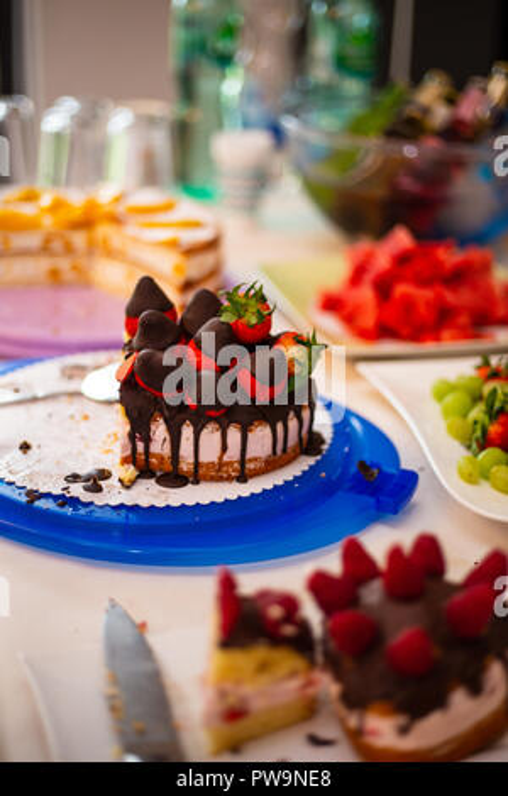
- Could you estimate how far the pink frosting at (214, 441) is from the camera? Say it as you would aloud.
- forty-five inches
